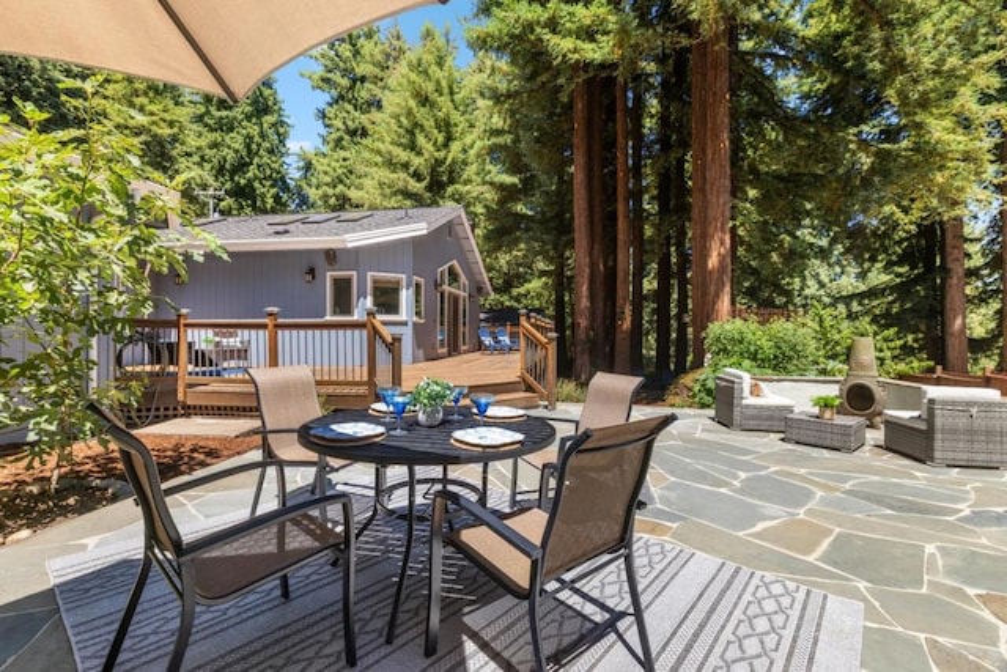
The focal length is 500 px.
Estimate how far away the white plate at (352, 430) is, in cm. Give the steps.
Opposite edges: (308, 433), (386, 430)
Physical span ≈ 41.0 cm
Span in the image = sqrt((386 - 308)^2 + (433 - 430)^2) = 78 px
Distance from the camera = focal length * physical span / span in the image = 500 * 41.0 / 78 = 262.8 cm
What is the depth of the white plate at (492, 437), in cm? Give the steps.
Opposite edges: (450, 437), (524, 437)
Physical span ≈ 38.1 cm
Span in the image = 524 - 450 = 74 px
Distance from the camera = focal length * physical span / span in the image = 500 * 38.1 / 74 = 257.4 cm
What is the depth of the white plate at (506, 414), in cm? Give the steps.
Opposite edges: (485, 413), (527, 413)
Physical span ≈ 26.1 cm
Span in the image = 527 - 485 = 42 px
Distance from the camera = focal length * physical span / span in the image = 500 * 26.1 / 42 = 310.7 cm
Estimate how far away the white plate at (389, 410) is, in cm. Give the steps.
Opposite edges: (368, 408), (415, 408)
Physical span ≈ 30.9 cm
Span in the image = 415 - 368 = 47 px
Distance from the camera = focal length * physical span / span in the image = 500 * 30.9 / 47 = 328.7 cm
